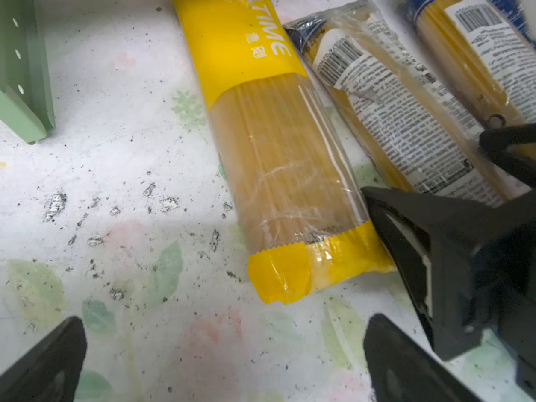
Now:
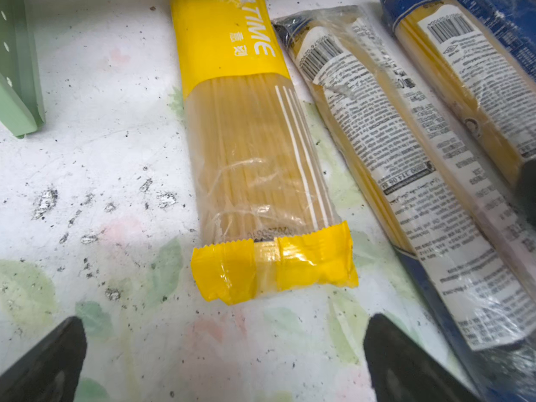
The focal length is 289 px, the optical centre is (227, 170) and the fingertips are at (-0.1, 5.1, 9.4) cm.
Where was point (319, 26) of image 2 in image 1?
[334, 28]
